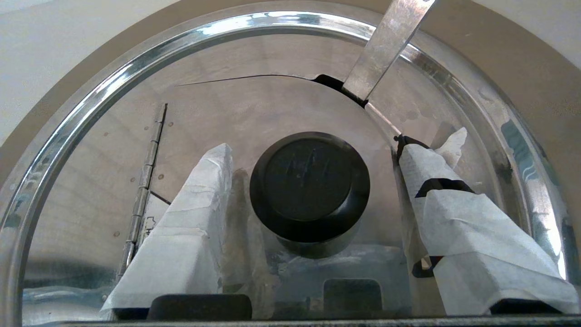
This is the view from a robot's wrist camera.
**If I'm looking through this camera, how far away is the black knob? Round it. Spell it out.**
Four inches.

**What is the distance between the camera and the lid? Round it. Spell it out.**
Six inches.

**With the gripper opened to 3 inches, will the black knob fit between the fingers? Reply YES or NO.**
YES.

